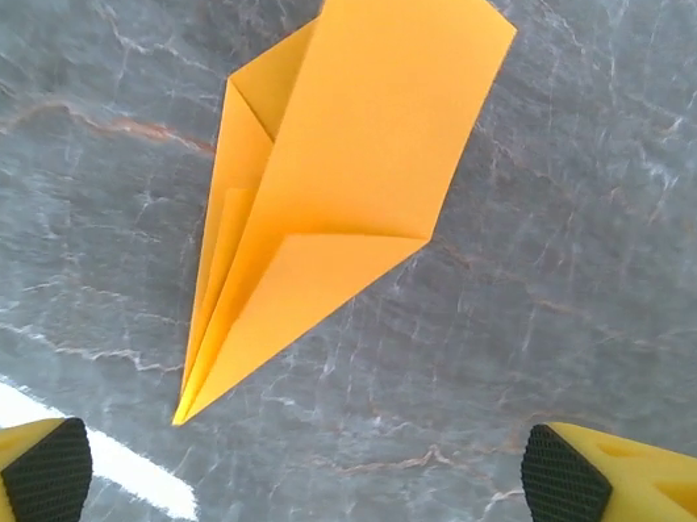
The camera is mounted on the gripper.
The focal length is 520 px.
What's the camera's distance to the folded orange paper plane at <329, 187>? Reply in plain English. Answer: It's about 7.4 inches away.
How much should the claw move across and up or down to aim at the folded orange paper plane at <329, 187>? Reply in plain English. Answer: Move 0.3 inches to the right and 0.4 inches up to align with the folded orange paper plane at <329, 187>.
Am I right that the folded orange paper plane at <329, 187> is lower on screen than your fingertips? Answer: No.
